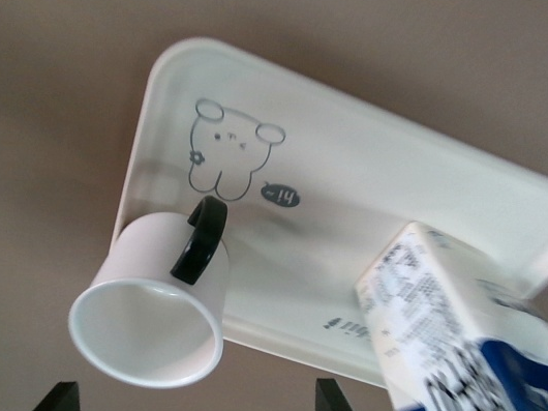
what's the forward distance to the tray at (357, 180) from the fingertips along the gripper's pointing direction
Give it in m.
0.112 meters

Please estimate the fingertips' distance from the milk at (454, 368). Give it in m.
0.135 meters

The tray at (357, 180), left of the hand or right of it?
Right

